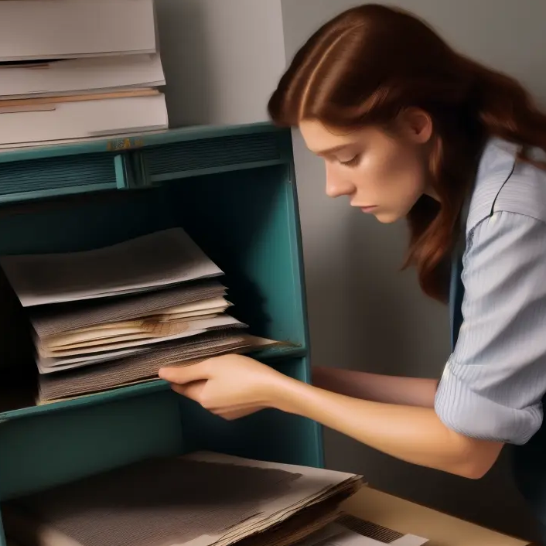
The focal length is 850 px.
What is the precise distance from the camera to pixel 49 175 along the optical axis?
103 centimetres

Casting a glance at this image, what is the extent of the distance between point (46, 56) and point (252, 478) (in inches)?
26.0

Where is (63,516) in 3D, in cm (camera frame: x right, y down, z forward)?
(-29, 34, 119)

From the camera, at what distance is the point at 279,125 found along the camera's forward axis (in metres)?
1.14

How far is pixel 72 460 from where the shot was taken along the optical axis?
1.37 metres

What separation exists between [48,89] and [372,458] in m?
0.88

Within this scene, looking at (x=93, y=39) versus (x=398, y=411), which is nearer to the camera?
(x=398, y=411)

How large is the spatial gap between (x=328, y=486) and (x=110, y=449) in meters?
0.42

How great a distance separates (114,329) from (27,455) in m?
0.34

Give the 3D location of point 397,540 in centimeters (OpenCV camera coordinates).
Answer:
(17, 37, 116)

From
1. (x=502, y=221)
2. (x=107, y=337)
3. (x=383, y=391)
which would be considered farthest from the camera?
(x=383, y=391)

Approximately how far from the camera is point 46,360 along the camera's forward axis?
110 centimetres

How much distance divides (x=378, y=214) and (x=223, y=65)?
1.74 ft

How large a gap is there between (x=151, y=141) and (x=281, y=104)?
0.56 feet

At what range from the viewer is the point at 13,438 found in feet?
4.33

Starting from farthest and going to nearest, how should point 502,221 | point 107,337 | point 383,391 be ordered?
point 383,391 > point 107,337 > point 502,221

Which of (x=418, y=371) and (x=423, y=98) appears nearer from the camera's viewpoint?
(x=423, y=98)

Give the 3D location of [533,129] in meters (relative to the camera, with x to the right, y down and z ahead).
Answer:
(0.34, -0.19, 1.11)

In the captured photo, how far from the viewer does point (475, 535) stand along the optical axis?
3.97 ft

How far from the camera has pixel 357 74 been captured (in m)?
0.98

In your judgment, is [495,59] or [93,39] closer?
[93,39]

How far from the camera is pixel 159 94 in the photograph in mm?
1266

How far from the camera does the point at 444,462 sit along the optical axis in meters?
1.01
